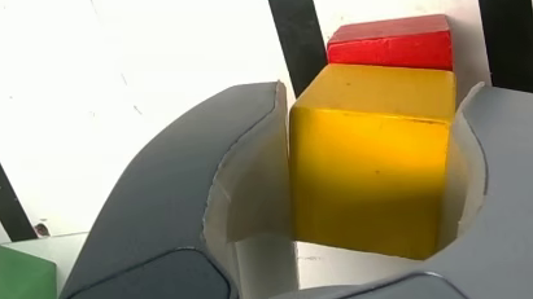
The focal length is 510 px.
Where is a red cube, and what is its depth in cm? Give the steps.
Location: (414, 42)
Endpoints: (328, 42), (450, 42)
Apparent size = 450 - 328 = 122 px
True size ≈ 3.9 cm
Depth = focal length · true size / apparent size = 510 · 3.9 / 122 = 16.3 cm
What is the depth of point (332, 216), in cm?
12.6
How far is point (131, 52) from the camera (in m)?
0.23
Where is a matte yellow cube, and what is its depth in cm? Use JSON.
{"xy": [368, 126], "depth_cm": 11.9}
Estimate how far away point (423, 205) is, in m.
0.12
